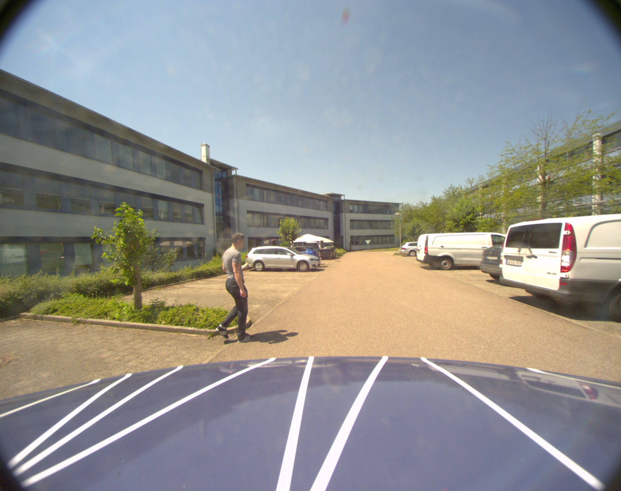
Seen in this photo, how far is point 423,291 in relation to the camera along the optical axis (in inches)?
281

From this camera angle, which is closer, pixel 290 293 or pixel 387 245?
pixel 290 293

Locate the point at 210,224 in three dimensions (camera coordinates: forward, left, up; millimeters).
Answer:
(21762, 10056, 2299)

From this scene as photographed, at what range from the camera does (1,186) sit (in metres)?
9.54

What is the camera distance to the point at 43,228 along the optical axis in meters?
10.6

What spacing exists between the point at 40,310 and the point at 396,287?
9673mm

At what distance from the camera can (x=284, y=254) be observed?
1404cm

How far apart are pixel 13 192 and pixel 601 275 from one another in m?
19.6

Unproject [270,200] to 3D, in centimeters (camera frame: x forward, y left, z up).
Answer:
(2911, 548, 634)

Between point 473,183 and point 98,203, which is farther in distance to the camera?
point 473,183

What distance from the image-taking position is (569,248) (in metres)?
3.82

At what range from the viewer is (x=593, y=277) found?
367 cm

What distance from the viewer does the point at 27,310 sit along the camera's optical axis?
4.95m

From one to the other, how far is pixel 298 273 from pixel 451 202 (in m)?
27.0

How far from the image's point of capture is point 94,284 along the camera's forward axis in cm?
617

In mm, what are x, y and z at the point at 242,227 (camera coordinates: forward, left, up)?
(25530, 8133, 2408)

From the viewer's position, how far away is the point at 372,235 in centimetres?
4566

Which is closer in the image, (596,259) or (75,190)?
(596,259)

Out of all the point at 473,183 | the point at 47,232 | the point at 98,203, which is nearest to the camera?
the point at 47,232

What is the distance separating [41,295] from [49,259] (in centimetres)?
896

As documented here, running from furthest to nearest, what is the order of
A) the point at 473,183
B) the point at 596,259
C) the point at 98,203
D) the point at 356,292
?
the point at 473,183
the point at 98,203
the point at 356,292
the point at 596,259

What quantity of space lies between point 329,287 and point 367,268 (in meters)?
6.36

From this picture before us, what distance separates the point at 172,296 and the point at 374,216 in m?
43.1
